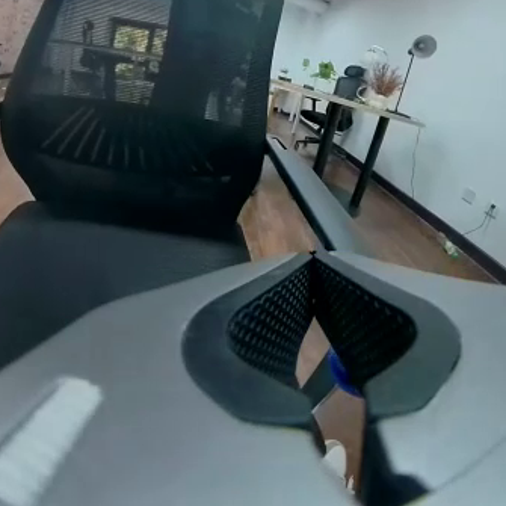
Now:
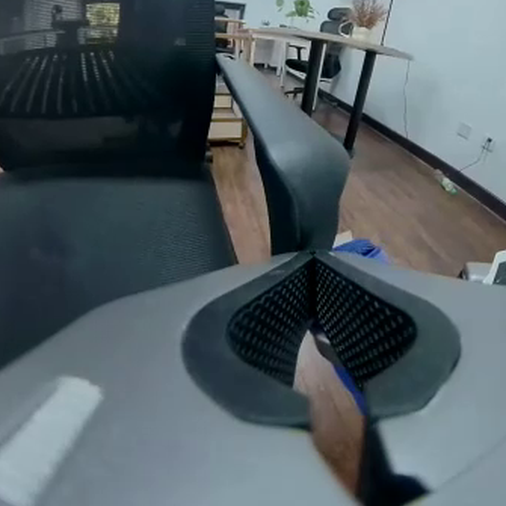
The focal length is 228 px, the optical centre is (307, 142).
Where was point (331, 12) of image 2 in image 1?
[348, 70]
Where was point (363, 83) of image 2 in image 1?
[375, 144]
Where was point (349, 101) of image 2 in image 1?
[359, 158]
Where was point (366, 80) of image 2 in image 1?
[378, 142]
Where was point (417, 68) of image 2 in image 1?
[428, 134]
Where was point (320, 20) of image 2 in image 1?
[338, 77]
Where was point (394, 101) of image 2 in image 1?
[403, 161]
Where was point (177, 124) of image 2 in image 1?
[219, 194]
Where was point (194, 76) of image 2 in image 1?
[244, 158]
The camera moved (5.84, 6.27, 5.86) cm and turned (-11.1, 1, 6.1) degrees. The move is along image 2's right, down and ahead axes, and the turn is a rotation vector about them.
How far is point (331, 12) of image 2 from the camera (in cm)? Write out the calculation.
Same point in image 1: (348, 70)
Lens distortion: too large to triangulate
Estimated depth ≈ 260.3 cm
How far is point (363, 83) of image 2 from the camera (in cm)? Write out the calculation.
Same point in image 1: (375, 144)
Lens distortion: small
With the camera's turn undone = (375, 144) rotated by (11.1, -1, -6.1) degrees = (369, 92)
Parallax in y = 92 - 83 = 9 px, too small to triangulate
Estimated depth ≈ 148.0 cm
